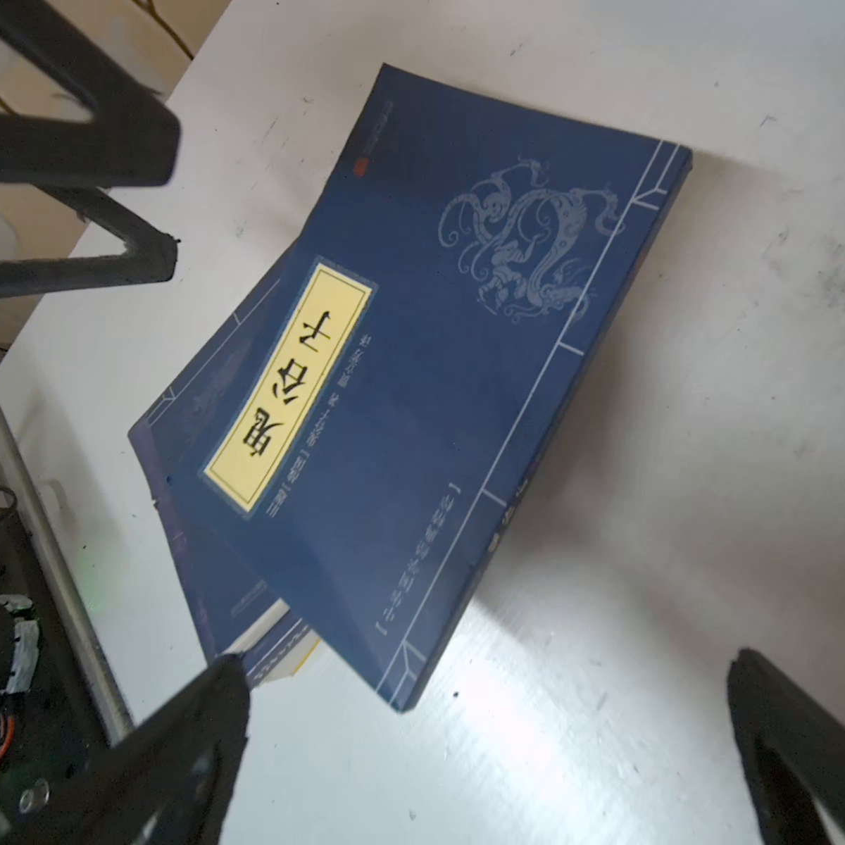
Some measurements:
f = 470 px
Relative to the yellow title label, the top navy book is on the right in the image.
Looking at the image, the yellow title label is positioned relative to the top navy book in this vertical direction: down.
